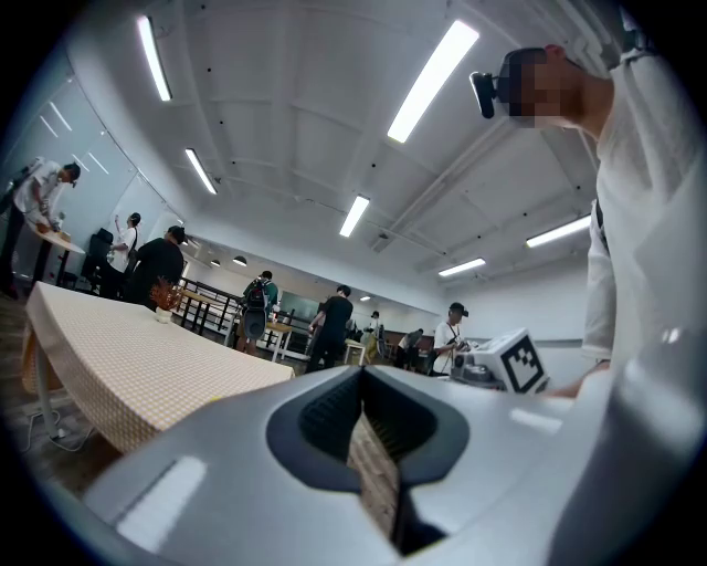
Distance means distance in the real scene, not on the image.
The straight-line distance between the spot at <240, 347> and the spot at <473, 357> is 2.72 m.
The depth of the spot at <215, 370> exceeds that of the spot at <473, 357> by 0.33 m.
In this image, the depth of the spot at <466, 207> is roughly 2.49 m.
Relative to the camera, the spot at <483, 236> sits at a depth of 2.89 m.
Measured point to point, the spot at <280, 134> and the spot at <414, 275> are 4.72 m apart.
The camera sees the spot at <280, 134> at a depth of 2.12 m.
